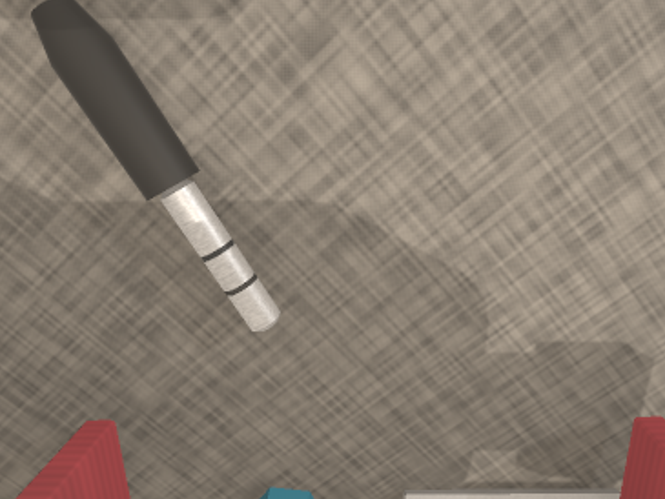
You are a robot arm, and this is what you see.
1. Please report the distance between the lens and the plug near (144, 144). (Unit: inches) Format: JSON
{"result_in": 3.2}
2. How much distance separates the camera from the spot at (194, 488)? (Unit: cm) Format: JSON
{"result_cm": 11.7}
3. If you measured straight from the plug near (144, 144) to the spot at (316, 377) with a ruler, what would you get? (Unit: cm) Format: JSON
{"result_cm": 5.6}
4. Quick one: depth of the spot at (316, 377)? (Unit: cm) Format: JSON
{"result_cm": 10.4}
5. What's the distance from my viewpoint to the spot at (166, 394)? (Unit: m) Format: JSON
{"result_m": 0.108}
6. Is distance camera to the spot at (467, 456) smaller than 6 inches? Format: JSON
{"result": true}
